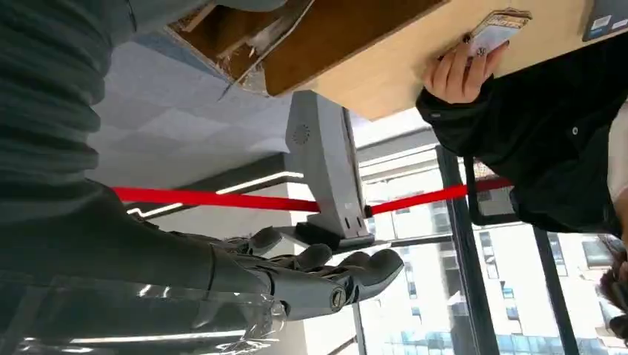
Compute the norm of the vector from the card at <493, 27> to pixel <144, 74>.
1.78 meters

i need the depth for the card at <493, 27>
0.40 meters

From the camera, how far is pixel <553, 255>?
2.87 meters

Is pixel <144, 74> in front of pixel <252, 191>, as seen from the camera? True or false?
True

Which is farther from the spot the photo was taken from, pixel <309, 132> or pixel <501, 95>?
Pixel <309, 132>

I want to know how far pixel <250, 230> is from the camera.
3.71 meters

